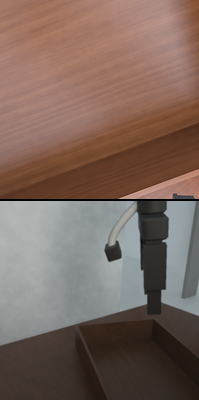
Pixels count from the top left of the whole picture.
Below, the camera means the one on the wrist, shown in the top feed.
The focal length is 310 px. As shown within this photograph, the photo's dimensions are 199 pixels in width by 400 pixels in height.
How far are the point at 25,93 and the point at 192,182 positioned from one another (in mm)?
182

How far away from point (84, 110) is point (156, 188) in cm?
8.4

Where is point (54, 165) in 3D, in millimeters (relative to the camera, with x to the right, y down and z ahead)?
(-39, 57, 272)

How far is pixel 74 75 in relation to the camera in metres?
0.247

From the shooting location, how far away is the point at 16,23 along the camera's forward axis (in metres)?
0.226

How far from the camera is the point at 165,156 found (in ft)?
0.825

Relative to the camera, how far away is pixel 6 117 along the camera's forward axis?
0.819 ft

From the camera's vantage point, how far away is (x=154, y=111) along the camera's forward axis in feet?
0.884

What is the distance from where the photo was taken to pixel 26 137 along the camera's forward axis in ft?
0.849

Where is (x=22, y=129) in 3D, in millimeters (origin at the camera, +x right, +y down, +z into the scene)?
(-64, 25, 256)

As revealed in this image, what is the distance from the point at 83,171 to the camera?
0.269 m

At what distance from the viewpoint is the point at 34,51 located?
0.235m

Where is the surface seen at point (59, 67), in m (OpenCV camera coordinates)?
(-0.031, -0.025, 0.242)

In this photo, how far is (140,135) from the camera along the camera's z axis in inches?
10.84
